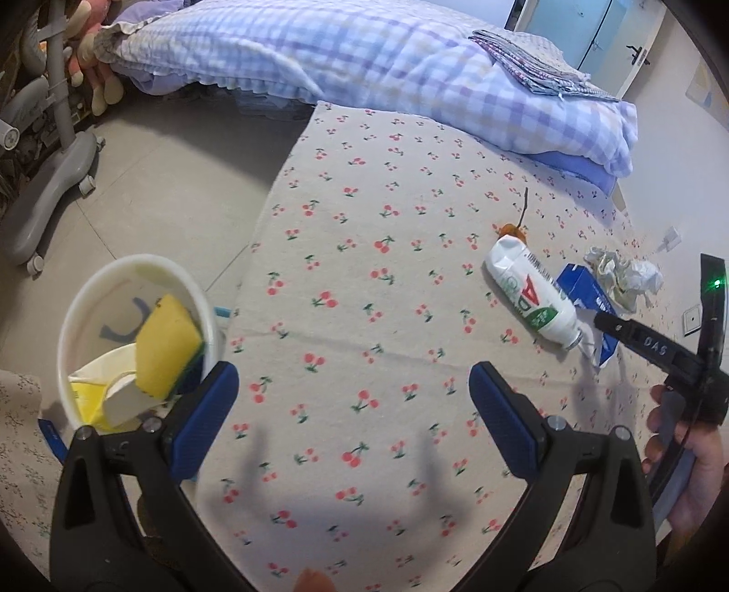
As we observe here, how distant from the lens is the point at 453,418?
0.17 metres

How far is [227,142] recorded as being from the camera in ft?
2.32

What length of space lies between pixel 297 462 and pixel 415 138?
339 millimetres

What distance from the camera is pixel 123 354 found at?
0.591ft

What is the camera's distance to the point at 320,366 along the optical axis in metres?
0.18

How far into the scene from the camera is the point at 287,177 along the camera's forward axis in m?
0.26

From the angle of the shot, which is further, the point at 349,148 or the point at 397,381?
the point at 349,148

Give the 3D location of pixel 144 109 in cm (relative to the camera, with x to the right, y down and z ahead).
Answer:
(-92.3, -78.0, 78.5)

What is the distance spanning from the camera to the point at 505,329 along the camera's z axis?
0.20 m

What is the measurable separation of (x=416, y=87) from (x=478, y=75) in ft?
0.31

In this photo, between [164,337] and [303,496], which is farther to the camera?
[164,337]

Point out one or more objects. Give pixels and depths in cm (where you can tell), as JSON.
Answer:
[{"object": "bottle", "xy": [532, 295], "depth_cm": 19.3}, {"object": "white bin", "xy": [77, 308]}, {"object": "yellow sponge", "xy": [164, 341], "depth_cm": 16.1}, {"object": "checked quilt", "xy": [364, 59], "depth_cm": 33.9}]

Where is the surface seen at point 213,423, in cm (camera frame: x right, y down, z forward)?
(-4.8, 4.7, 7.9)

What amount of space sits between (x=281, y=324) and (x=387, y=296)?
0.256 feet

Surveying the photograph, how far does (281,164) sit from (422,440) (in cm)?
71.7

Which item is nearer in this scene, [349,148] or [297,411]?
[297,411]

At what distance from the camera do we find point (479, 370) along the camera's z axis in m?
0.10

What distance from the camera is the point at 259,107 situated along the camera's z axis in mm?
730
